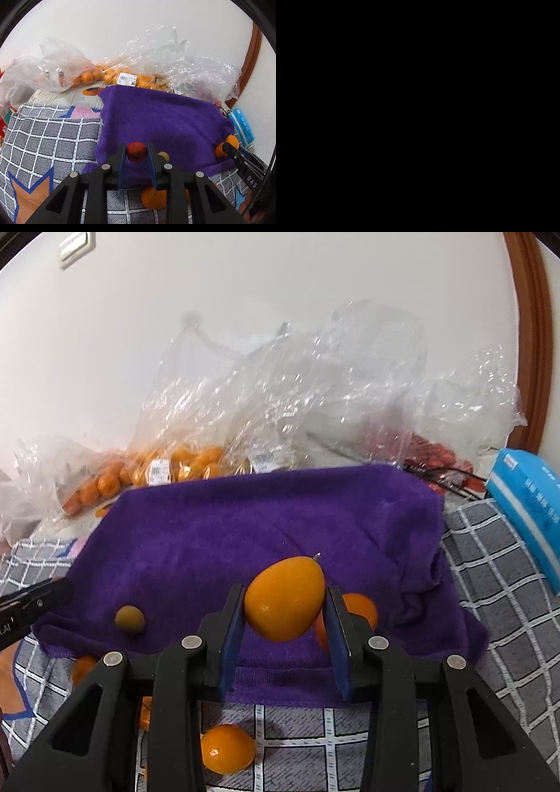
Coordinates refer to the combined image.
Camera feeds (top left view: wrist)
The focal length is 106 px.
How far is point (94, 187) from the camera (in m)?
0.05
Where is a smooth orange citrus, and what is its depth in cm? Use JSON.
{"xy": [151, 198], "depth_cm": 10.4}
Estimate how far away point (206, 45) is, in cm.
28.3
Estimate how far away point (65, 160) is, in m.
0.13
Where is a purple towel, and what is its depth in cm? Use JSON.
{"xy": [164, 119], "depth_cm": 23.8}
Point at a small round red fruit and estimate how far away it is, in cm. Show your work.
Pixel: (136, 151)
Edges: (136, 141), (136, 162)
Span in pixels = 162 − 141 = 21 px
Actual span ≈ 2.4 cm
Depth = focal length × actual span / span in pixels = 106 × 2.4 / 21 = 12.1 cm
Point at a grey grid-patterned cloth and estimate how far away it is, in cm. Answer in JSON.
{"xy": [48, 138], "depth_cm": 14.8}
